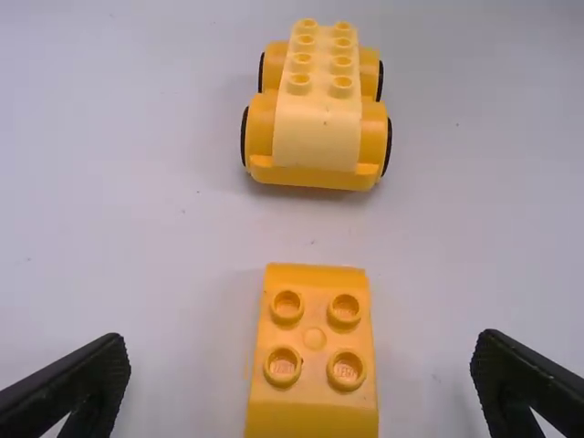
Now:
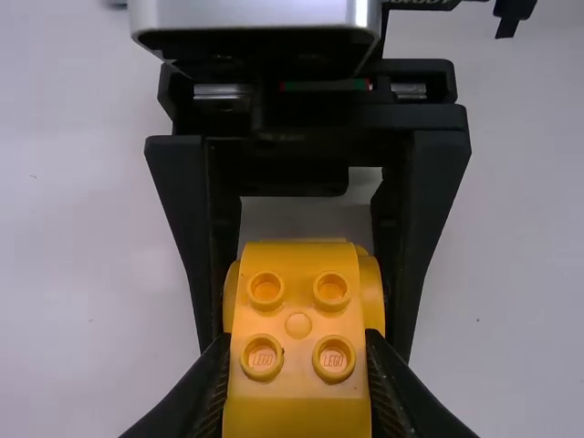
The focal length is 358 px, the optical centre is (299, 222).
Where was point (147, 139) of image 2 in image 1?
moved
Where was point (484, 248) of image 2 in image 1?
[473, 99]
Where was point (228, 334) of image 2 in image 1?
on the gripper
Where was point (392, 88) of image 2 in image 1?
out of view
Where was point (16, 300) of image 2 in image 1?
[106, 82]
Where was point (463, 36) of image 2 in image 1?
out of view
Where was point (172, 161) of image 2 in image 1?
moved
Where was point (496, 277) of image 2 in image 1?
[480, 114]
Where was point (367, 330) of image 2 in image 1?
on the gripper
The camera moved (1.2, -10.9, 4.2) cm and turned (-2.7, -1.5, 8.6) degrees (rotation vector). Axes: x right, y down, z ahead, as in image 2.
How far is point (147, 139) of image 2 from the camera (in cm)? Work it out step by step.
In image 1: it moved, so can't triangulate
Estimated depth ≈ 11.0 cm
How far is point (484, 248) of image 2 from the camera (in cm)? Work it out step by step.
In image 1: (473, 99)
Lens distortion: small
With the camera's turn undone = (473, 99) rotated by (2.7, 1.5, -8.6) degrees = (466, 52)
Parallax in y = 52 − 248 = -196 px
Pixels from centre = 52 − 222 = -170 px
Depth = (focal length × move down − pixels from centre × move ahead) / parallax = (358 × (-10.9) − (-170) × 4.2) / (-196) = (-3902.2 − (-714)) / (-196) = -3188.2 / (-196) = 16.3 cm
